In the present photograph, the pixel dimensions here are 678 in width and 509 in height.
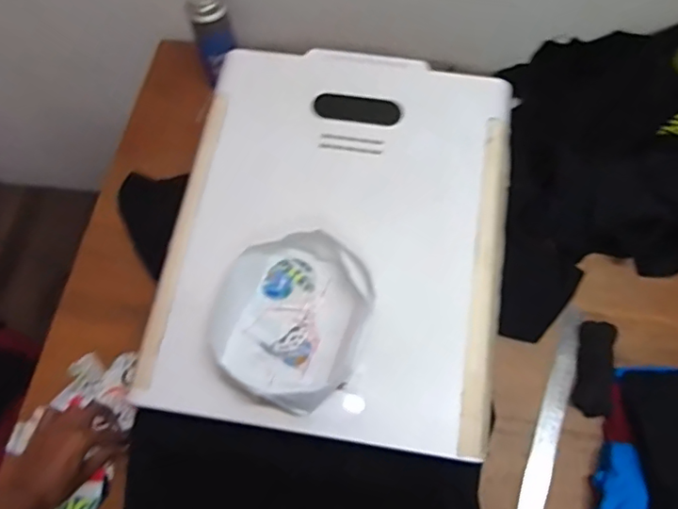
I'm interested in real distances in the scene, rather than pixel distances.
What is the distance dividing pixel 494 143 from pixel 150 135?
553 millimetres

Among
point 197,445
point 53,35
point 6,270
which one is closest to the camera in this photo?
point 197,445

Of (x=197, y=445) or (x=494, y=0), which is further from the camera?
(x=494, y=0)

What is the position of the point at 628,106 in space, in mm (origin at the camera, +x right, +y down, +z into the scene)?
(428, -218, 818)

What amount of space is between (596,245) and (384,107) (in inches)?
15.23

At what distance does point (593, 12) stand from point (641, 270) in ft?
1.450

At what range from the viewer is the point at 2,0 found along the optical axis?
124.5cm

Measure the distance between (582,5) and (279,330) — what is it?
757 mm

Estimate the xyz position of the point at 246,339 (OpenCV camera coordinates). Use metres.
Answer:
(-0.106, 0.097, 0.632)

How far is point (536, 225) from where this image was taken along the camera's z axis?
2.798 ft

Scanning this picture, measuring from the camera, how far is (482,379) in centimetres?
61.3

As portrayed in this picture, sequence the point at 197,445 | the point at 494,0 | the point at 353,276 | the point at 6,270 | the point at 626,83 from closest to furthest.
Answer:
1. the point at 353,276
2. the point at 197,445
3. the point at 626,83
4. the point at 494,0
5. the point at 6,270

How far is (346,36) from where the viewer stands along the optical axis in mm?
1026

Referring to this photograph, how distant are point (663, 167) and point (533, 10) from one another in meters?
0.353

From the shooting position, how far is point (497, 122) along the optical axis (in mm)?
741

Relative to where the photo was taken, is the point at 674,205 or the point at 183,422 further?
the point at 674,205

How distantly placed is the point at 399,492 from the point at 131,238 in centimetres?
54.5

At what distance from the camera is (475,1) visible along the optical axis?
963 millimetres

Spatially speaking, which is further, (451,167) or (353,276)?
(451,167)

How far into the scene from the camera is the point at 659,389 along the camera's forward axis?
71.5 centimetres

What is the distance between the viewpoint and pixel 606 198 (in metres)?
0.839

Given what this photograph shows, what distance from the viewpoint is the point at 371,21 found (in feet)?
3.300

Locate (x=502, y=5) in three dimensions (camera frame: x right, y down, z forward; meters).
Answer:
(0.284, -0.433, 0.963)
